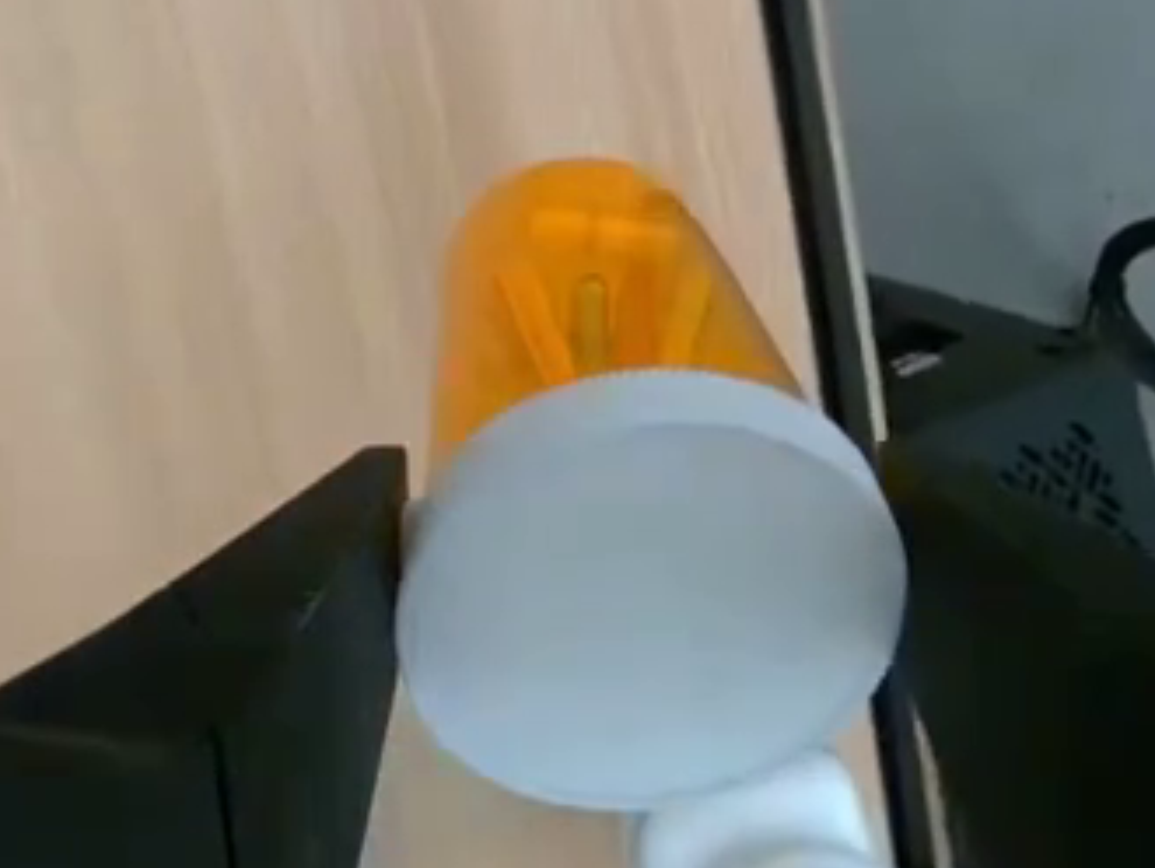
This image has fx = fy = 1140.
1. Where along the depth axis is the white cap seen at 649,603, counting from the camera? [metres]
The camera is 0.095 m from the white cap seen at 649,603.
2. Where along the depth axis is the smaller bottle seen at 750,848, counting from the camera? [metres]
The camera is 0.171 m from the smaller bottle seen at 750,848.
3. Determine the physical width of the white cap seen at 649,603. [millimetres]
It measures about 42 mm.
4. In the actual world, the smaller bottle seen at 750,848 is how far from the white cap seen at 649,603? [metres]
Estimated: 0.099 m.
